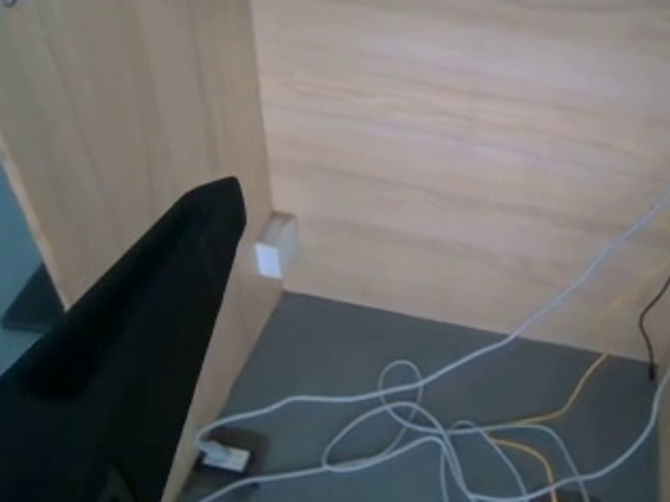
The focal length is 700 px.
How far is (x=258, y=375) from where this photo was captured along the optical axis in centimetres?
128.1

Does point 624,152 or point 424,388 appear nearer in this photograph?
point 624,152

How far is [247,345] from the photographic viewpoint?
1287 millimetres

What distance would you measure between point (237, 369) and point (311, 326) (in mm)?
152

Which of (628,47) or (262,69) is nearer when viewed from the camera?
(628,47)

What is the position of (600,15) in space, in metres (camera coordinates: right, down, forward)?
(0.339, -0.300, 0.851)

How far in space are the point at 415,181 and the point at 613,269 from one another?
14.04 inches

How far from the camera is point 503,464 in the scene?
1.136 m

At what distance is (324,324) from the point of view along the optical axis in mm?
1333

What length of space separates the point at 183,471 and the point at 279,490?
15.3 centimetres

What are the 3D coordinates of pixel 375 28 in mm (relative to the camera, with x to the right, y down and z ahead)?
(59, -301, 961)

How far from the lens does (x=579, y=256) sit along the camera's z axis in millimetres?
1120

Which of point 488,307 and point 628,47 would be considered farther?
point 488,307

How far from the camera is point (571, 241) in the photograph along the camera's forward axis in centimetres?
110.5

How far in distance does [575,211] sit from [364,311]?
1.489 ft

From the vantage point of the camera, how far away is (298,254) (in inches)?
51.27

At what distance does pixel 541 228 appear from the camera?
1.106 m
